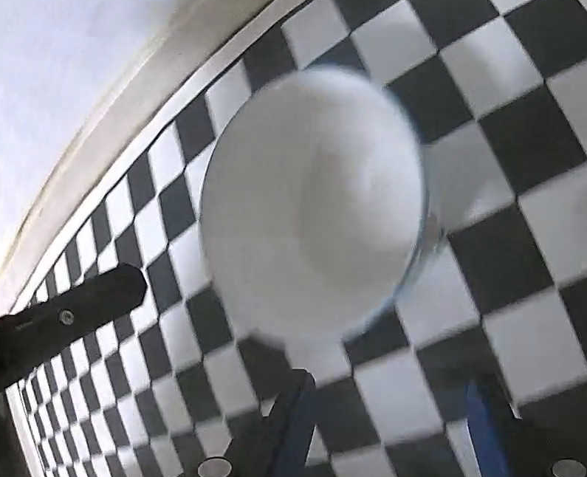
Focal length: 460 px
[request] In this picture, how far from the camera is the spot at (543, 153) in cm?
[reply] 19.1 centimetres
[request] How far away does the spot at (449, 160) sit from the point where this was shot in cm?
[reply] 22.2 centimetres
[request] which is deeper the spot at (479, 70) or the spot at (178, 331)
[reply] the spot at (178, 331)
[request] What depth does the camera see the spot at (124, 112) at in cm?
[reply] 34.9 centimetres
[request] What's the range from the camera to the spot at (125, 221) in cm?
[reply] 39.9 centimetres
[request] Give me the range from the camera to the spot at (64, 218). In cm, please.
[reply] 45.6 centimetres
